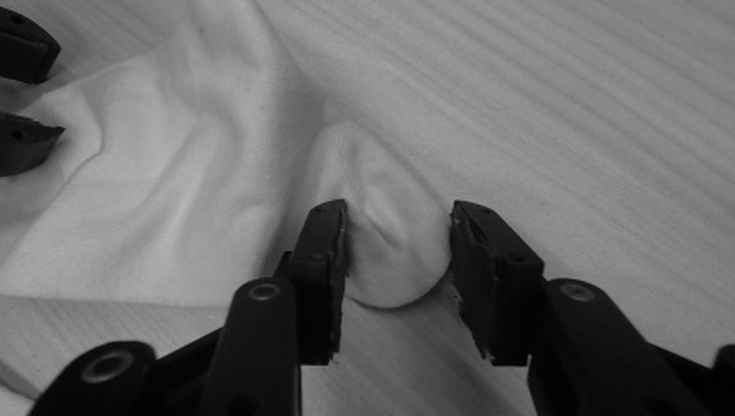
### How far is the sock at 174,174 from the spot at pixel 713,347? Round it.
Around 15 centimeters.

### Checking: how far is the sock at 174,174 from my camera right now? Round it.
Around 9 centimeters.

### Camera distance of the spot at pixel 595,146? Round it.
Around 12 centimeters.

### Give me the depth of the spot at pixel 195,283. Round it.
Around 8 centimeters.

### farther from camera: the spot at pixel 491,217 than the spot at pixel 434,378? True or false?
False.

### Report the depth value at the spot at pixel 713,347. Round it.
Around 11 centimeters.

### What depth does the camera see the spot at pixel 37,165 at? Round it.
Around 12 centimeters.

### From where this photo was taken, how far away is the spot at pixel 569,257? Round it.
Around 11 centimeters.

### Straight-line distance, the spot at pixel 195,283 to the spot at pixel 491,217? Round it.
Around 7 centimeters.

